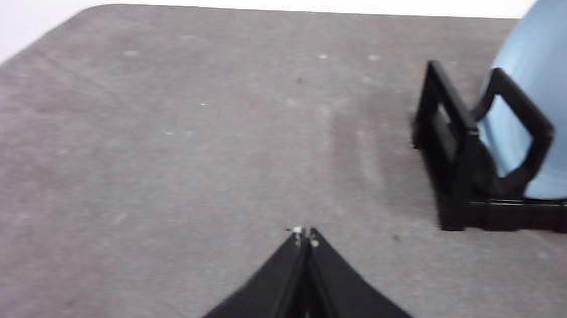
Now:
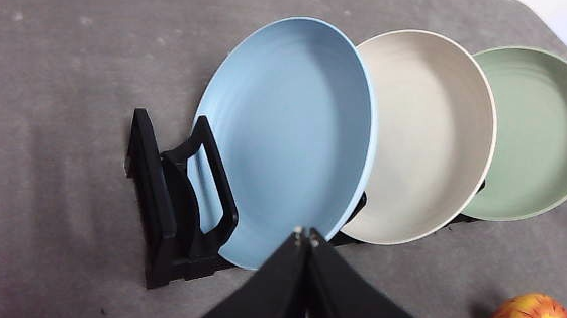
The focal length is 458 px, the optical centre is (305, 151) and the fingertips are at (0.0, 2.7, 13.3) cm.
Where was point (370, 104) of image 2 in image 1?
out of view
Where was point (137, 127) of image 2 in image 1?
[433, 74]
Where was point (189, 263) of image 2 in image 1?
[490, 206]
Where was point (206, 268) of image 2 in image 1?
[509, 219]
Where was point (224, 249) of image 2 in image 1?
[533, 190]
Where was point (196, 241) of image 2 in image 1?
[496, 182]
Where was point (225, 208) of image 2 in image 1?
[536, 132]
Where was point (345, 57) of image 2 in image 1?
out of view
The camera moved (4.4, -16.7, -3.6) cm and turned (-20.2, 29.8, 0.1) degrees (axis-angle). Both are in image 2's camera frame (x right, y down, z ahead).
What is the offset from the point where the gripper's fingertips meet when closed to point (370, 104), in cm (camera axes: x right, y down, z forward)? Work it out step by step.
Match in image 1: out of view, so can't triangulate
Estimated depth ≈ 32.0 cm
Right of the camera = (x - centre x) × depth / focal length = (370 - 305) × 32.0 / 458 = 4.5 cm
Down from the camera = (y - centre y) × depth / focal length = (104 - 151) × 32.0 / 458 = -3.3 cm
From the fingertips = (right, down, depth) - fingertips = (4.5, -3.3, 32.0) - (0.0, 2.7, 13.3) = (4.5, -6.0, 18.7) cm
Between the fingers? no
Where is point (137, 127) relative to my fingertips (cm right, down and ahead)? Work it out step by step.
Match in image 1: (433, 74)
Lens distortion: small
With the camera's turn undone = (433, 74) rotated by (20.2, -29.8, -0.1) degrees = (187, -113)
Shift in y = -113 - 127 = -240 px
Pixels from centre = -113 - 151 = -264 px
Depth = (focal length × move down - pixels from centre × move ahead) / shift = (458 × (-16.7) - (-264) × (-3.6)) / (-240) = (-7648.6 - 950.4) / (-240) = -8599 / (-240) = 35.8 cm
Right of the camera ≈ -13.0 cm
Down from the camera ≈ -1.8 cm
From the fingertips = (right, down, depth) - fingertips = (-13.0, -1.8, 35.8) - (0.0, 2.7, 13.3) = (-13.0, -4.5, 22.5) cm
Between the fingers? no
